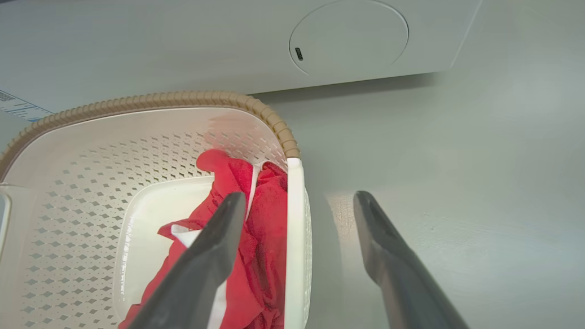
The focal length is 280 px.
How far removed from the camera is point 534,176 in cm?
30.1

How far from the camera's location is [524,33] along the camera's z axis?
0.365 m

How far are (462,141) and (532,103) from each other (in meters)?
0.101

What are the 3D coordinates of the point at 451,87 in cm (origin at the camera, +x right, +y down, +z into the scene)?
(20.9, -10.1, 36.3)

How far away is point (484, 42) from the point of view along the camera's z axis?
378 mm

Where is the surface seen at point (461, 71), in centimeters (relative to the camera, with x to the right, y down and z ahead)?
(22.6, -12.5, 37.0)

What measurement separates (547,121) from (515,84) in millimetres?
61

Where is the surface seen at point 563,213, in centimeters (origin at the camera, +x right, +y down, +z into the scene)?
(29.9, 5.3, 27.7)

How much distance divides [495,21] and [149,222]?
1.749 feet

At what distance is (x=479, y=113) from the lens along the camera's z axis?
34.5cm

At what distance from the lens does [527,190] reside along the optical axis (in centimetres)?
29.7

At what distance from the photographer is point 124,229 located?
0.334 m

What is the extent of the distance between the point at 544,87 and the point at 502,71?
0.053 metres

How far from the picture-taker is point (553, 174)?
29.7cm

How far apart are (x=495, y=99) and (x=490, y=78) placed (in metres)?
0.032

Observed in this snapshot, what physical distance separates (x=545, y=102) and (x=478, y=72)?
0.089 metres

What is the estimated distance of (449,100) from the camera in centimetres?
35.6

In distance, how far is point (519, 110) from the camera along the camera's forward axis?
33.3 cm
